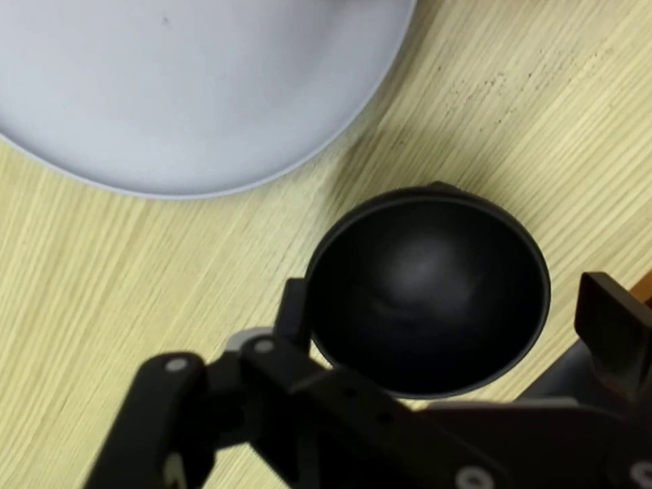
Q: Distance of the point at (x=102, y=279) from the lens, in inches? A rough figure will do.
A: 13 inches
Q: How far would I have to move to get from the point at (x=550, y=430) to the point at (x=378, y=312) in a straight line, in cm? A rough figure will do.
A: 20 centimetres
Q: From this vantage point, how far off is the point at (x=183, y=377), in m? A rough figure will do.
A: 0.10 metres
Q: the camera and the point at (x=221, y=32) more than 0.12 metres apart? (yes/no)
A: yes
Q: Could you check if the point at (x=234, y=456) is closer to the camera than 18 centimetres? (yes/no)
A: no
